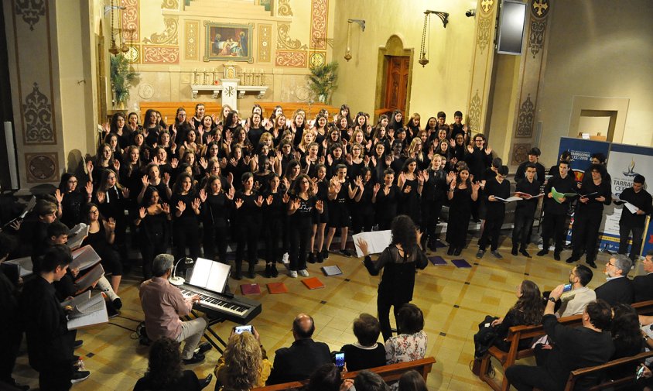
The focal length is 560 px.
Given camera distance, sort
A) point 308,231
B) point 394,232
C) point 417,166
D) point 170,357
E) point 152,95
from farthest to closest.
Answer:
point 152,95 > point 417,166 > point 308,231 > point 394,232 > point 170,357

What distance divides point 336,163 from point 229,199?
1.95m

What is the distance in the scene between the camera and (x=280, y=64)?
18.6 m

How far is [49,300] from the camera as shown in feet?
15.0

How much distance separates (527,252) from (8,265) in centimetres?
735

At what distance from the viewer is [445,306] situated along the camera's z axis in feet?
23.6

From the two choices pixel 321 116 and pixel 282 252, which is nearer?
pixel 282 252

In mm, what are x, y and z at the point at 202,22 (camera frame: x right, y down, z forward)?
(-3840, -5359, 17469)

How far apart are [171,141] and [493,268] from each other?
527 centimetres

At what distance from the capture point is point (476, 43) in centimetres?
1123

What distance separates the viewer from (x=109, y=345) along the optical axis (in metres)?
5.91

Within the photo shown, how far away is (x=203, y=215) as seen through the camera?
7289 mm

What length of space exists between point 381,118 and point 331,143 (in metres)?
1.80

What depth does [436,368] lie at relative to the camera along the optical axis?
5.82 m

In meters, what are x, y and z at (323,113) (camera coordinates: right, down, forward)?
(-0.05, -1.52, 10.44)

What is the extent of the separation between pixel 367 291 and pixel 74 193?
3.88 meters

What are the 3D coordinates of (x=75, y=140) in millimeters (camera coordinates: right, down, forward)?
(-3996, -874, 8992)

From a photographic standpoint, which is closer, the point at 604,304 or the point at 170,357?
the point at 170,357

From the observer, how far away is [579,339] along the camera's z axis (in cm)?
453

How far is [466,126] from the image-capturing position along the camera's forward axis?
10.6m

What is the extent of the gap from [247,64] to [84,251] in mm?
13308

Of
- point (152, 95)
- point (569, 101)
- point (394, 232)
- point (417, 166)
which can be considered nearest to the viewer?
point (394, 232)
